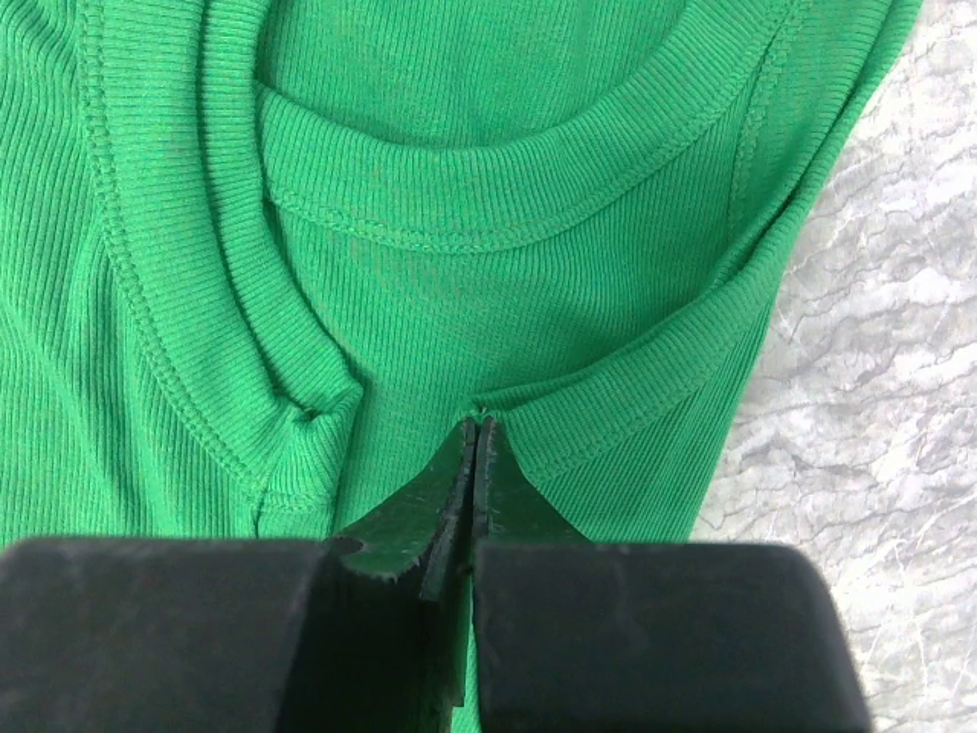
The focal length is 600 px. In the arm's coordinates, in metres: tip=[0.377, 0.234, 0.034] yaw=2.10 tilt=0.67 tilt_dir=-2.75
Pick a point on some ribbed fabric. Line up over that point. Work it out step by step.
Ribbed fabric: pixel (310, 232)
Spot straight below the gripper: (476, 420)
Offset right in the picture ≈ -0.040 m
Offset up in the picture ≈ 0.050 m
Picture right, in the arm's axes = (cos(yaw), sin(yaw)) = (cos(2.10), sin(2.10)) = (-0.505, 0.863)
Picture up, in the arm's axes = (-sin(yaw), cos(yaw)) = (-0.863, -0.505)
Move = offset right × picture right + offset up × picture up = -0.040 × (-0.505, 0.863) + 0.050 × (-0.863, -0.505) = (-0.023, -0.060) m
Goal = tip + move = (0.377, 0.234) + (-0.023, -0.060) = (0.354, 0.174) m
Length of the move = √((-0.023)² + (-0.060)²) = 0.064 m
Already lined up (within 0.02 m)? 0.064 ≥ 0.02, so no
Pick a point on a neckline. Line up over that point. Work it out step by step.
Neckline: pixel (513, 194)
Spot straight below the gripper: (476, 420)
Offset right in the picture ≈ 0.009 m
Offset up in the picture ≈ 0.059 m
Picture right, in the arm's axes = (cos(yaw), sin(yaw)) = (cos(2.10), sin(2.10)) = (-0.505, 0.863)
Picture up, in the arm's axes = (-sin(yaw), cos(yaw)) = (-0.863, -0.505)
Move = offset right × picture right + offset up × picture up = 0.009 × (-0.505, 0.863) + 0.059 × (-0.863, -0.505) = (-0.055, -0.022) m
Goal = tip + move = (0.377, 0.234) + (-0.055, -0.022) = (0.322, 0.212) m
Length of the move = √((-0.055)² + (-0.022)²) = 0.059 m
Already lined up (within 0.02 m)? 0.059 ≥ 0.02, so no
